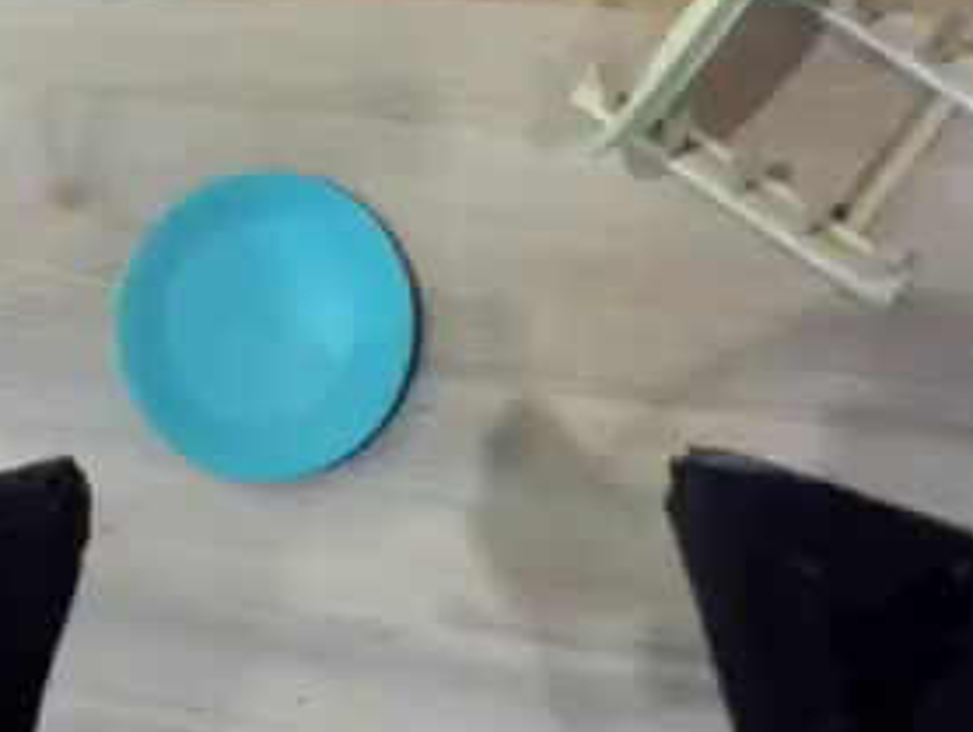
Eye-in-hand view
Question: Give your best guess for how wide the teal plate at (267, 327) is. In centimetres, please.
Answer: ~11.5 cm

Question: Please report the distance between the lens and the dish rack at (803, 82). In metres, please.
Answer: ~0.435 m

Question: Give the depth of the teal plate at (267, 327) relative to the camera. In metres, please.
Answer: ~0.476 m

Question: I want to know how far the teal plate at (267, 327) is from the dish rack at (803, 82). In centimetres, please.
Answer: ~20.6 cm

